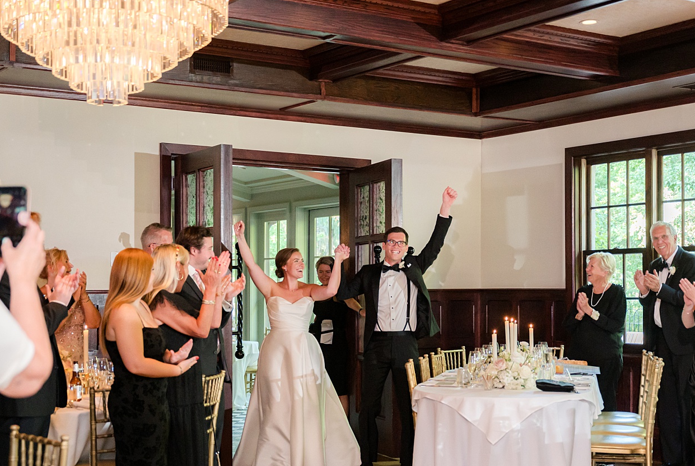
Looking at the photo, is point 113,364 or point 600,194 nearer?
point 113,364

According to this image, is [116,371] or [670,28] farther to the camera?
[670,28]

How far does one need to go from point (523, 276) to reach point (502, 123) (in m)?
1.53

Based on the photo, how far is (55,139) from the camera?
6.37 m

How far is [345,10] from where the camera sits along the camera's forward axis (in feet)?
16.6

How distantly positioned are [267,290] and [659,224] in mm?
3188

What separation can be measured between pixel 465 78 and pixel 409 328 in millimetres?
2382

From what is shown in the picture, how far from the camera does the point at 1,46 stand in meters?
5.44

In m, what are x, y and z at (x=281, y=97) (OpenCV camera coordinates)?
(-0.55, -1.12, 6.94)

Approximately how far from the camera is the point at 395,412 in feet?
24.3

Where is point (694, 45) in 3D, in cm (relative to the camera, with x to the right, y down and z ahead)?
(247, -133, 597)

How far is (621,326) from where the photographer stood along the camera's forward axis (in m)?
6.66

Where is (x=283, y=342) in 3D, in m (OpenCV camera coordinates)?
(-0.49, 0.84, 6.39)

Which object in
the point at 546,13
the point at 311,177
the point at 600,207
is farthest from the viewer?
the point at 311,177

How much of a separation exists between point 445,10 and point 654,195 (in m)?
2.94

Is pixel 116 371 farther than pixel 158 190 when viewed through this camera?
No

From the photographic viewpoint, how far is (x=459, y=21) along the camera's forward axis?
5285 millimetres

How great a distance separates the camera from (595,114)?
25.1 ft

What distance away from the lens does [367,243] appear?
740 centimetres

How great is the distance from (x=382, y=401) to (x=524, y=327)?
5.45ft

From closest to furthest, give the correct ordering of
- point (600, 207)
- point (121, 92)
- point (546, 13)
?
1. point (121, 92)
2. point (546, 13)
3. point (600, 207)

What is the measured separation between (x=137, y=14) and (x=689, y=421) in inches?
205

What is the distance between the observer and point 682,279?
5530mm
